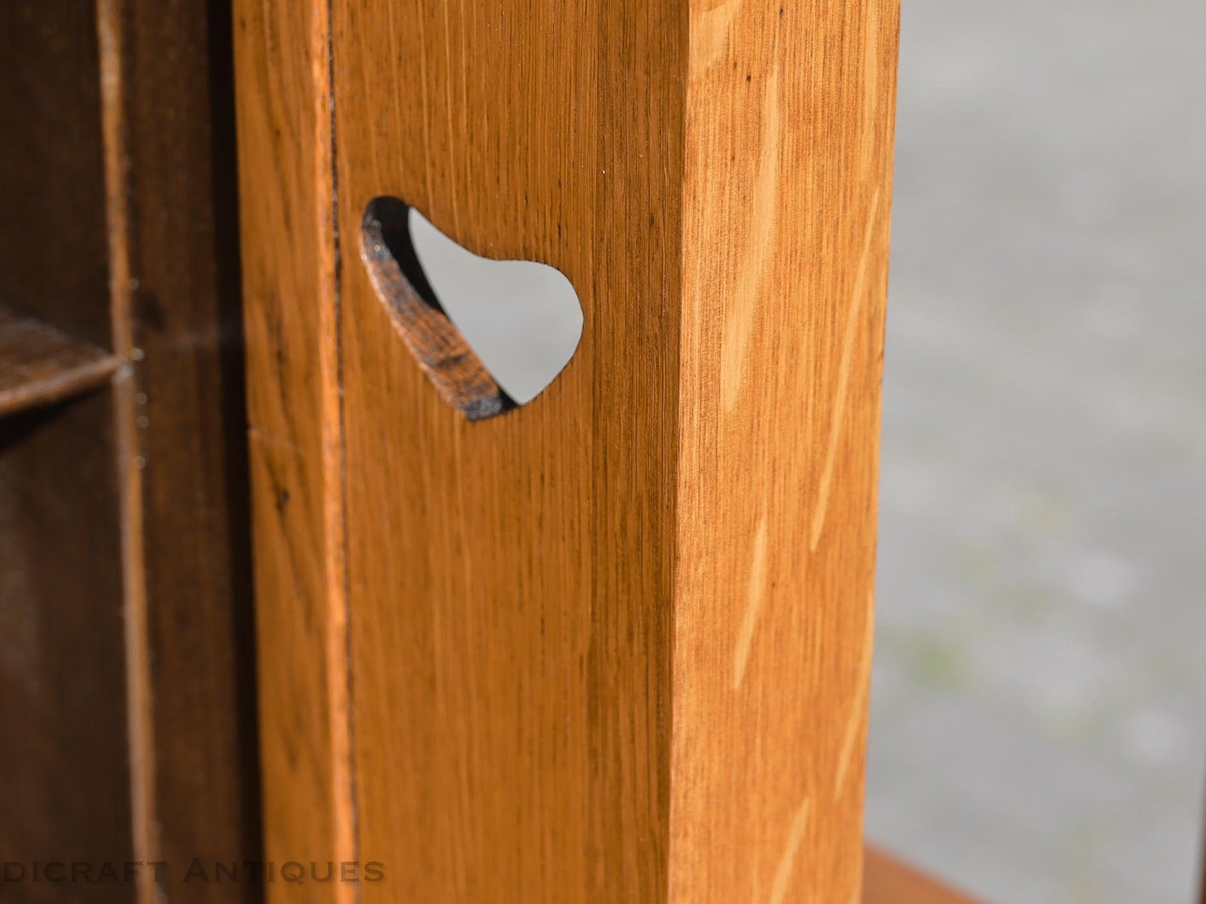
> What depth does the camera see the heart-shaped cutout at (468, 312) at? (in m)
0.579
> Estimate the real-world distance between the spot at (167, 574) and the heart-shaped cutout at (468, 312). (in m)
0.314
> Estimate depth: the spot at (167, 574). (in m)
0.266
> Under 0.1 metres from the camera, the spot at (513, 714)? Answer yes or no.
no
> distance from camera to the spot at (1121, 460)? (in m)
0.522
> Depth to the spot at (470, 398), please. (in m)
0.244
